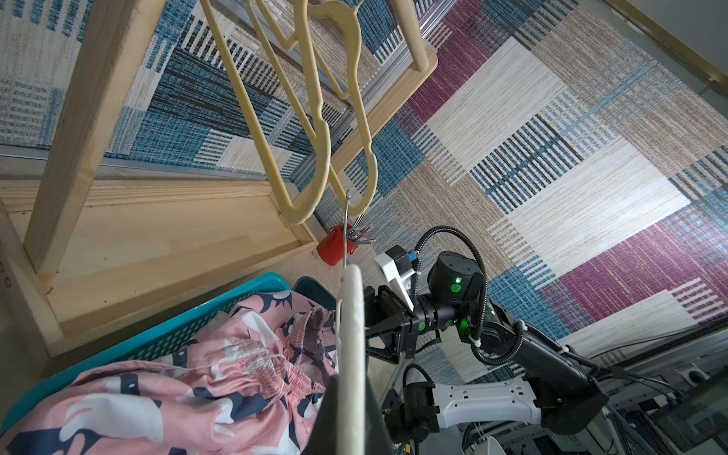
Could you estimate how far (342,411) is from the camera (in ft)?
0.220

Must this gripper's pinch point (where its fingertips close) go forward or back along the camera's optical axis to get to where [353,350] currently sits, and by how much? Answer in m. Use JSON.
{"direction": "back", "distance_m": 0.019}

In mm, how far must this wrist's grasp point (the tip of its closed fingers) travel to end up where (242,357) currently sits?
229

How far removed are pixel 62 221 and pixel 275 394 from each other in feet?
0.880

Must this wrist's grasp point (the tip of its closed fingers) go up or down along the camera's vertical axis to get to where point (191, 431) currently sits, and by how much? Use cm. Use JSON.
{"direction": "down", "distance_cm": 11.1}

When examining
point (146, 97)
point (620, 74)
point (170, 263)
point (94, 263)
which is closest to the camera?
point (94, 263)

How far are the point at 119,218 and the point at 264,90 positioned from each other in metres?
0.418

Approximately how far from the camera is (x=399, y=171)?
2.664 feet

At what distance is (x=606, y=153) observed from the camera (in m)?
0.601

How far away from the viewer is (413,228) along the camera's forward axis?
813mm

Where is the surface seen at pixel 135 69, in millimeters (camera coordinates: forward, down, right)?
(202, -113, -172)

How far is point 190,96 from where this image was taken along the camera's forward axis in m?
0.553

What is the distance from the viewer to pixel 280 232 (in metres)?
0.692

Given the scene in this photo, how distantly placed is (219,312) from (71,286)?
0.611ft

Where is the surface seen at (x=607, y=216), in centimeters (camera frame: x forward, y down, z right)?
(61.0, -0.9, 61.2)

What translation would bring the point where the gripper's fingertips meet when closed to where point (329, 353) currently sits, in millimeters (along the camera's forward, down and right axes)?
(278, 132, -33)

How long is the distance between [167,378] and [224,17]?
562 millimetres

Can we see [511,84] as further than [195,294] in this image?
Yes

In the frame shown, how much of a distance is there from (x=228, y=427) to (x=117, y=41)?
0.306 metres

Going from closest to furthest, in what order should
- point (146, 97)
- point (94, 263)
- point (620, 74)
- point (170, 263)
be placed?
point (94, 263)
point (170, 263)
point (146, 97)
point (620, 74)

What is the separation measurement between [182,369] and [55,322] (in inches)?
6.63

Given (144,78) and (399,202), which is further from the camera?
(399,202)

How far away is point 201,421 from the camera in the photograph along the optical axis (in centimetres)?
21.2

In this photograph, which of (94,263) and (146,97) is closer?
(94,263)

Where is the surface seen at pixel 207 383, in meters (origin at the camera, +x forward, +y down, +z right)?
(0.238, 0.143, -0.135)

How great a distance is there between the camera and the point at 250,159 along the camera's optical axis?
779 millimetres

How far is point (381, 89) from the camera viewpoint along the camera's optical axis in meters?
0.818
